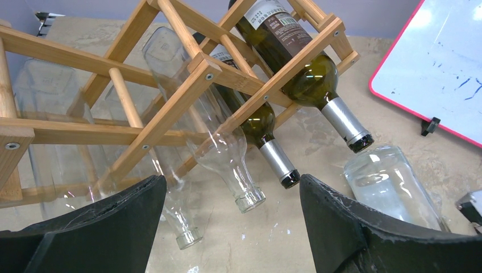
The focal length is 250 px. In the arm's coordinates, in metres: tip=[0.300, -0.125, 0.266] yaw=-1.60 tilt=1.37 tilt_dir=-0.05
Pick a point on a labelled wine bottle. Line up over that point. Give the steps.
Labelled wine bottle: pixel (258, 125)
Going straight down, the gripper lands at: (220, 241)
Gap right in the image: about 0.044 m
Gap up in the image: about 0.142 m
Image right, in the arm's axes = (cos(yaw), sin(yaw)) = (cos(-1.60), sin(-1.60)) = (-0.029, -1.000)
Image up, in the arm's axes = (-sin(yaw), cos(yaw)) = (1.000, -0.029)
Move = gap right * image right + gap up * image up = 0.044 * (-0.029, -1.000) + 0.142 * (1.000, -0.029) = (0.141, -0.048) m
Target = tip + move = (0.300, -0.125) + (0.141, -0.048) = (0.441, -0.173) m
Distance to move = sqrt(0.141^2 + (-0.048)^2) = 0.149 m
Lined up already (within 0.02 m)? 0.149 >= 0.02, so no
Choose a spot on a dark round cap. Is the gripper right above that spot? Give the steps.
Dark round cap: pixel (290, 181)
Going straight down, the gripper lands at: (220, 241)
Gap right in the image: about 0.088 m
Gap up in the image: about 0.066 m
Image right, in the arm's axes = (cos(yaw), sin(yaw)) = (cos(-1.60), sin(-1.60)) = (-0.029, -1.000)
Image up, in the arm's axes = (-sin(yaw), cos(yaw)) = (1.000, -0.029)
Move = gap right * image right + gap up * image up = 0.088 * (-0.029, -1.000) + 0.066 * (1.000, -0.029) = (0.063, -0.090) m
Target = tip + move = (0.300, -0.125) + (0.063, -0.090) = (0.363, -0.215) m
Distance to move = sqrt(0.063^2 + (-0.090)^2) = 0.110 m
Lined up (within 0.02 m)? 0.110 >= 0.02, so no
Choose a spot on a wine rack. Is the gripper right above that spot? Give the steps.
Wine rack: pixel (24, 132)
Going straight down, the gripper lands at: (220, 241)
Gap right in the image: about -0.144 m
Gap up in the image: about 0.036 m
Image right, in the arm's axes = (cos(yaw), sin(yaw)) = (cos(-1.60), sin(-1.60)) = (-0.029, -1.000)
Image up, in the arm's axes = (-sin(yaw), cos(yaw)) = (1.000, -0.029)
Move = gap right * image right + gap up * image up = -0.144 * (-0.029, -1.000) + 0.036 * (1.000, -0.029) = (0.040, 0.143) m
Target = tip + move = (0.300, -0.125) + (0.040, 0.143) = (0.340, 0.018) m
Distance to move = sqrt(0.040^2 + 0.143^2) = 0.148 m
Lined up (within 0.02 m)? 0.148 >= 0.02, so no
